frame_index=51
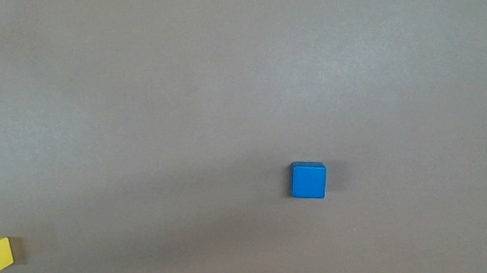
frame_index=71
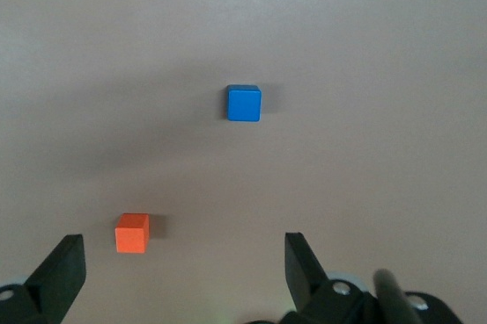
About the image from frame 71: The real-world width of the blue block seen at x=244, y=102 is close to 5.4 centimetres.
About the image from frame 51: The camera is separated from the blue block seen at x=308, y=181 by 56.1 centimetres.
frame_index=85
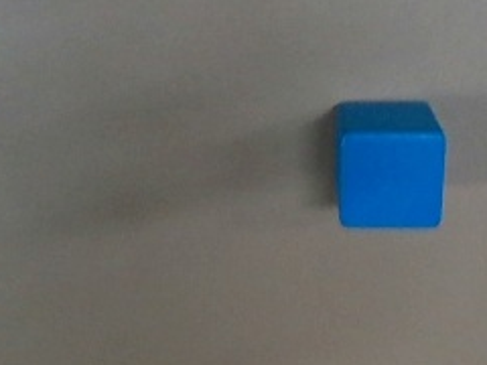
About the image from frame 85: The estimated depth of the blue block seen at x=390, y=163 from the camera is 37.2 centimetres.
